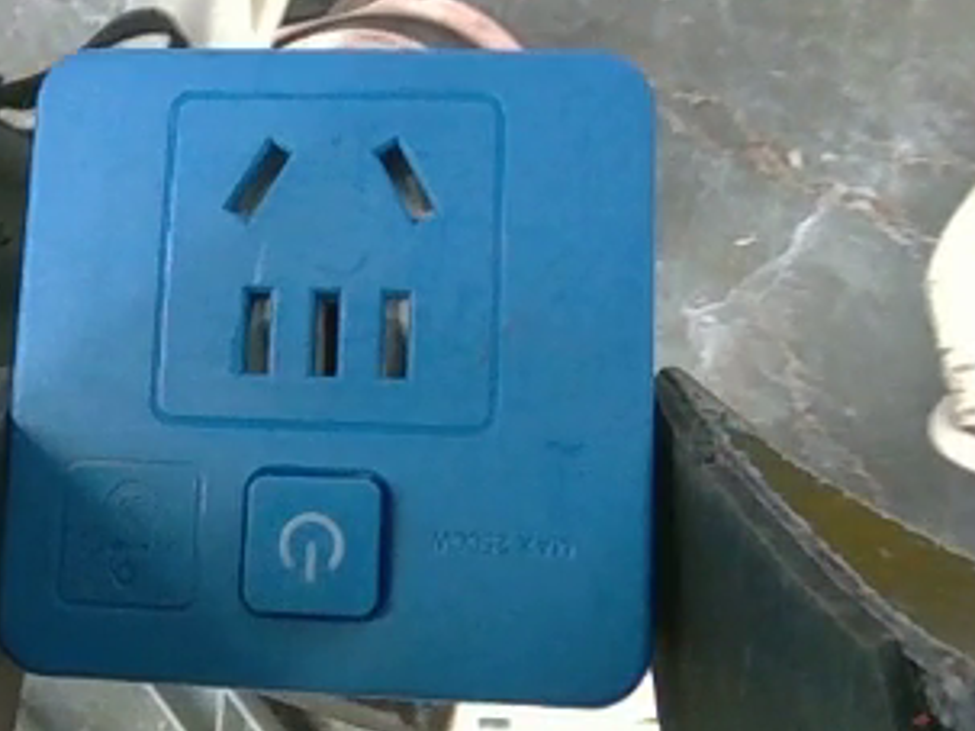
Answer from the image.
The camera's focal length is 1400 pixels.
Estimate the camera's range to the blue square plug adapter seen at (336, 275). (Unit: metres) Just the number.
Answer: 0.124
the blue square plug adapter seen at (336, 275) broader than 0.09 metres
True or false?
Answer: false
